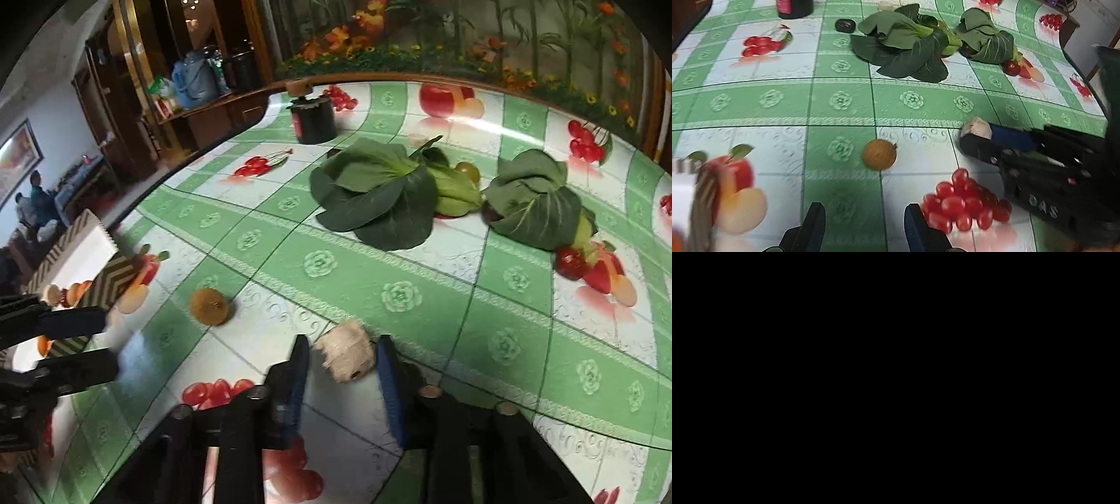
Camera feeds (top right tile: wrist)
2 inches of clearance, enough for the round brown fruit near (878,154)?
yes
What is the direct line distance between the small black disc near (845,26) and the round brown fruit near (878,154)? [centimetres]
19.5 centimetres
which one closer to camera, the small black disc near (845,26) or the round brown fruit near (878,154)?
the round brown fruit
